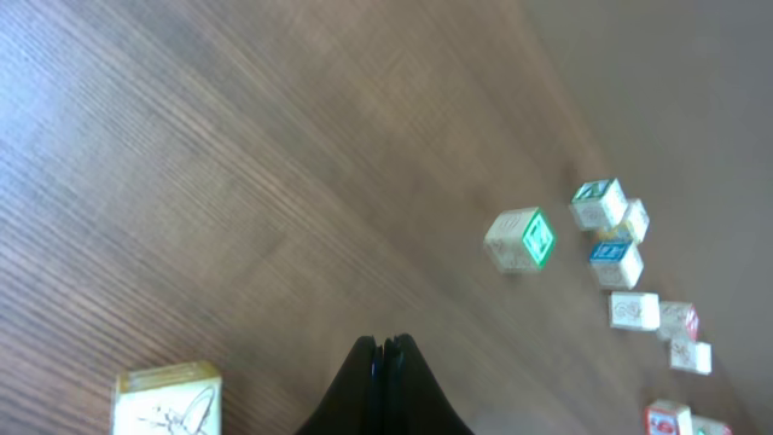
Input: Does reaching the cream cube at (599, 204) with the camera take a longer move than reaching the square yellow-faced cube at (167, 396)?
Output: yes
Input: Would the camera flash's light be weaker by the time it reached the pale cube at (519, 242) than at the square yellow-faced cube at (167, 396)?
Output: yes
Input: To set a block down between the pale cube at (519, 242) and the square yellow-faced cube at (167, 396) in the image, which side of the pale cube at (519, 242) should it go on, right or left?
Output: left
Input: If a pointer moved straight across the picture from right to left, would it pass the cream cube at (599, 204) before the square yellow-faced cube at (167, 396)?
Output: yes
